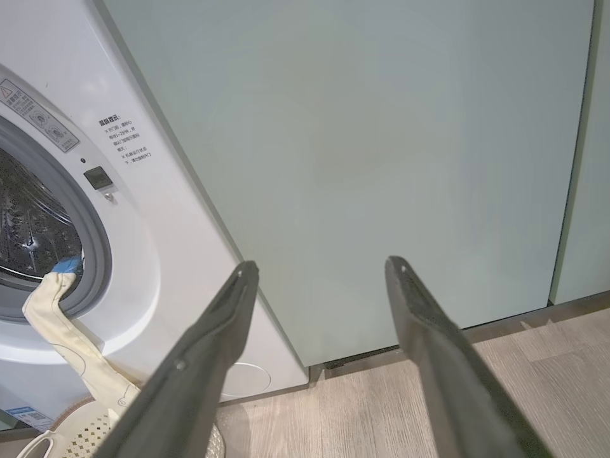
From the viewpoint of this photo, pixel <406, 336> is 86 mm away.
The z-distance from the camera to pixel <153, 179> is 334 mm.
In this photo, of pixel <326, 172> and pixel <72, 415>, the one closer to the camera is pixel <326, 172>.
